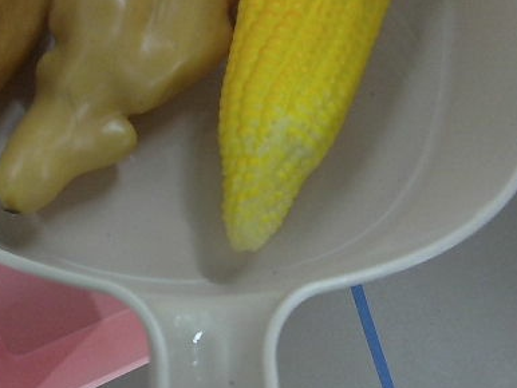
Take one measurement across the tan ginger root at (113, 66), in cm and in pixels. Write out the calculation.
Physical span: about 4.1 cm
Opposite edges: (52, 4), (154, 107)
Span in the image = sqrt((154 - 52)^2 + (107 - 4)^2) = 145 px
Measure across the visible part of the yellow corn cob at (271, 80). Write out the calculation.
Physical span: about 3.8 cm
Opposite edges: (227, 67), (350, 105)
Span in the image = sqrt((350 - 227)^2 + (105 - 67)^2) = 129 px
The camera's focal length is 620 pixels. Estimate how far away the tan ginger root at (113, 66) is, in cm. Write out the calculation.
Depth = focal length * physical span / span in the image = 620 * 4.1 / 145 = 17.5 cm
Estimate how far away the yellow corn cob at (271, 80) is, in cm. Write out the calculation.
Depth = focal length * physical span / span in the image = 620 * 3.8 / 129 = 18.3 cm
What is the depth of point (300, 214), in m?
0.195
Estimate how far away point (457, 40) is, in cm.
20.6
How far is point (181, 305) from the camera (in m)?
0.138
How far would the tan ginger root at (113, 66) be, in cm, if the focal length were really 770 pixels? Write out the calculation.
Depth = focal length * physical span / span in the image = 770 * 4.1 / 145 = 21.8 cm
